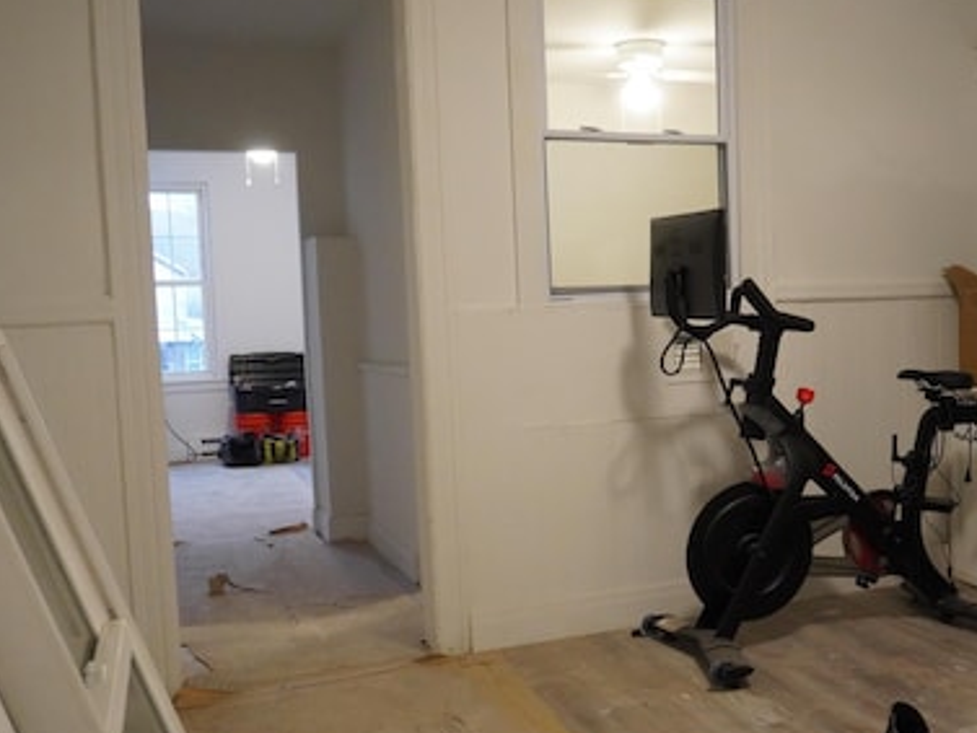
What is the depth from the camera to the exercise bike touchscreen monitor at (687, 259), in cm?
358.0
